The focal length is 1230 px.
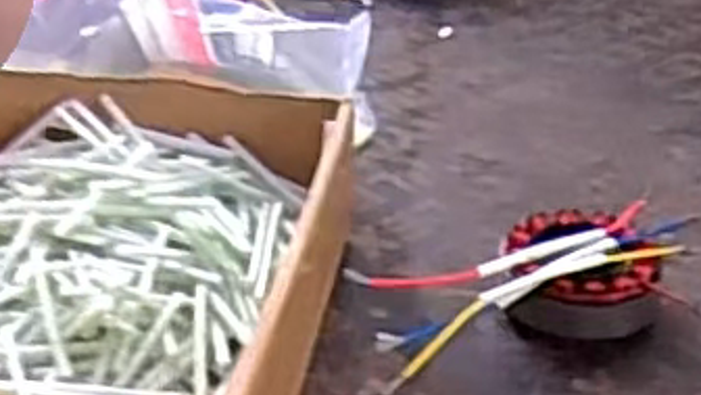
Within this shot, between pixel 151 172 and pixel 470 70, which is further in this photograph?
pixel 470 70

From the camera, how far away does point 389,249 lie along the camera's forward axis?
2.354 feet

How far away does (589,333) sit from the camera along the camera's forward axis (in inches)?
25.21

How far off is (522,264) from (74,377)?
0.771 feet

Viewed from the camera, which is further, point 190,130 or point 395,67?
point 395,67

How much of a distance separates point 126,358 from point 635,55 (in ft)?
1.780

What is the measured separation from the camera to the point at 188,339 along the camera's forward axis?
60.9 centimetres

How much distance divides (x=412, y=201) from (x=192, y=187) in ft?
0.491

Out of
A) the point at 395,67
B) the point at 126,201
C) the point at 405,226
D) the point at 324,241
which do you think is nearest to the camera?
the point at 324,241

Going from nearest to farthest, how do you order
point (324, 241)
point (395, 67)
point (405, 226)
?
point (324, 241) < point (405, 226) < point (395, 67)

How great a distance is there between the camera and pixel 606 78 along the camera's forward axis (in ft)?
3.101

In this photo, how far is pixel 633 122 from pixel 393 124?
0.569 ft

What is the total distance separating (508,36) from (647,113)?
17.0 cm

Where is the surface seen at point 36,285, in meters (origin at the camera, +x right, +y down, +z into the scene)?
(-0.157, 0.044, 0.622)

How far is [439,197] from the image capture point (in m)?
0.777

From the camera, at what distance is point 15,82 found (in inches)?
29.14

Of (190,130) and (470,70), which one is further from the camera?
(470,70)

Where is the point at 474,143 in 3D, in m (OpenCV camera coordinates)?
(0.086, -0.037, 0.848)

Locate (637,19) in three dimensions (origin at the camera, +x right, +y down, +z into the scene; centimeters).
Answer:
(24.5, -15.1, 104.7)

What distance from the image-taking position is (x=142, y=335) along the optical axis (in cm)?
60.7

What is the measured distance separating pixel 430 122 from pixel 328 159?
0.258 meters

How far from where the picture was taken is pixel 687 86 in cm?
92.7

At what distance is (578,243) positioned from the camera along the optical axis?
2.173 feet
